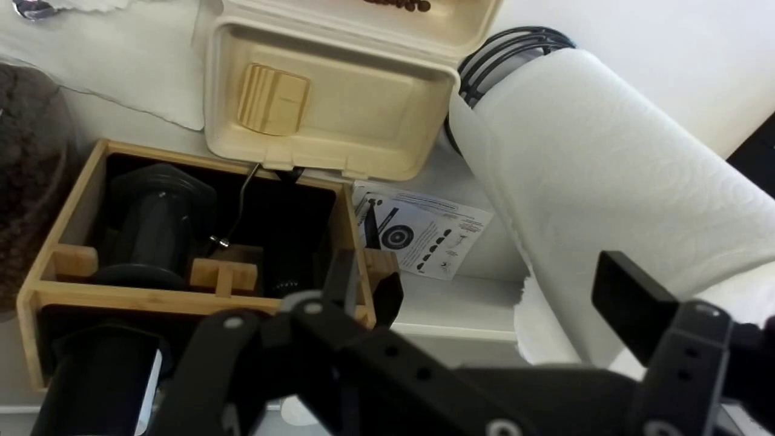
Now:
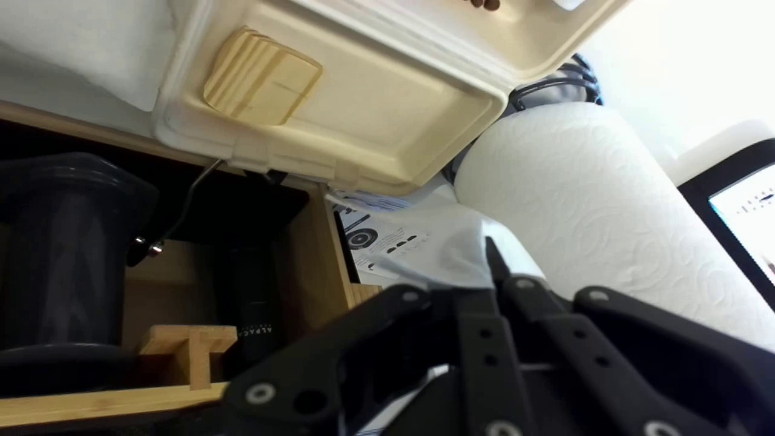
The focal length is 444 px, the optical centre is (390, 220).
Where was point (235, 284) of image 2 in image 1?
[275, 257]
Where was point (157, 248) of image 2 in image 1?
[224, 244]
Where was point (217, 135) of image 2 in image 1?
[249, 144]
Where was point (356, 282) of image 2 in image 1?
[374, 253]
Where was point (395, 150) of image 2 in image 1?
[396, 144]
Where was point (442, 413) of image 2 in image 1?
on the gripper
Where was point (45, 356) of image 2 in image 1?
[128, 272]
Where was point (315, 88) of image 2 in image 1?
[310, 98]
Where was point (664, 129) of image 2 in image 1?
[673, 85]
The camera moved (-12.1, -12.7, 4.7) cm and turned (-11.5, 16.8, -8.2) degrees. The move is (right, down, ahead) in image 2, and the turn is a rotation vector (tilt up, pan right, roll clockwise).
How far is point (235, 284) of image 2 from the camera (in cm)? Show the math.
Match in image 1: (275, 257)
Lens distortion: small
Without the rotation = (275, 257) rotated by (11.5, -16.8, 8.2) degrees = (120, 137)
Disparity in y = 137 − 284 = -147 px
Pixels from centre = 137 − 220 = -83 px
Depth = (focal length × move down − pixels from centre × move ahead) / disparity = (444 × (-12.7) − (-83) × 4.7) / (-147) = (-5638.8 − (-390.1)) / (-147) = -5248.7 / (-147) = 35.7 cm
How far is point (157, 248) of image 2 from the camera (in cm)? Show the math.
Match in image 1: (224, 244)
Lens distortion: small
Without the rotation = (224, 244) rotated by (11.5, -16.8, 8.2) degrees = (52, 111)
Disparity in y = 111 − 248 = -137 px
Pixels from centre = 111 − 220 = -109 px
Depth = (focal length × move down − pixels from centre × move ahead) / disparity = (444 × (-12.7) − (-109) × 4.7) / (-137) = (-5638.8 − (-512.3)) / (-137) = -5126.5 / (-137) = 37.4 cm
